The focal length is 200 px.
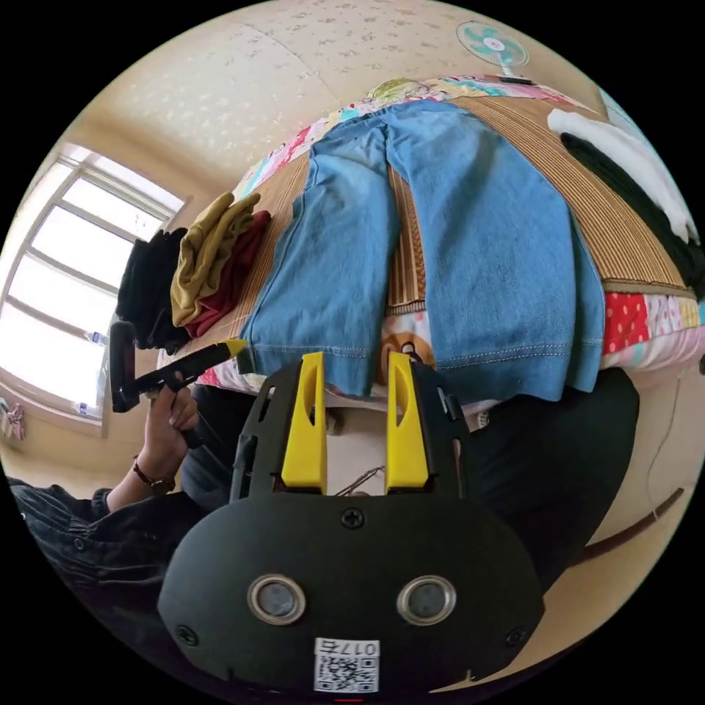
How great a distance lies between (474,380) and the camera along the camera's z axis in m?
0.134

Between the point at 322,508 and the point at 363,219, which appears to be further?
the point at 363,219

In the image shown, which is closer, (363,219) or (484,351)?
(484,351)

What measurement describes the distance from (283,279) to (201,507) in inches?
14.89

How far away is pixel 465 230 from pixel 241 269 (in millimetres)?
423

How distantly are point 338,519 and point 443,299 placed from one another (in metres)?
0.155

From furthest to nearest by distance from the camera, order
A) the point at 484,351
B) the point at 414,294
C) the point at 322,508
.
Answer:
the point at 414,294 → the point at 484,351 → the point at 322,508

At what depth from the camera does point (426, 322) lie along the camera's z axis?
177mm

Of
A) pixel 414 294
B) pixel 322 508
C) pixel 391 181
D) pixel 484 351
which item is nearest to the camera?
pixel 322 508

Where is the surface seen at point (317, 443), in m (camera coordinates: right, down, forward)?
(-0.012, 0.030, 0.070)

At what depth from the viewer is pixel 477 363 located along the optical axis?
130 millimetres

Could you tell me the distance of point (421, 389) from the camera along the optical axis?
0.297ft

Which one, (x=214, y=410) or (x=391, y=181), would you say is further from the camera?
(x=214, y=410)

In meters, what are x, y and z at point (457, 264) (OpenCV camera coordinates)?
(0.086, -0.078, 0.145)

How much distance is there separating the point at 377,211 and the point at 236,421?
18.54 inches

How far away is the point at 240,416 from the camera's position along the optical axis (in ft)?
1.349

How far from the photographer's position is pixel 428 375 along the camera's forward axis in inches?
3.84

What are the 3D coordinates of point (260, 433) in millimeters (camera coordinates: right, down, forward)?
(-35, 29, 72)

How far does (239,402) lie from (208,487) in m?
0.211

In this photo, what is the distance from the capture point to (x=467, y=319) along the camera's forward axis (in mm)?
134

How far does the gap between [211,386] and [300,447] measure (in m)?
0.508

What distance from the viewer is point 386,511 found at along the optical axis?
0.045m

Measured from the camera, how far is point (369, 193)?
0.241m
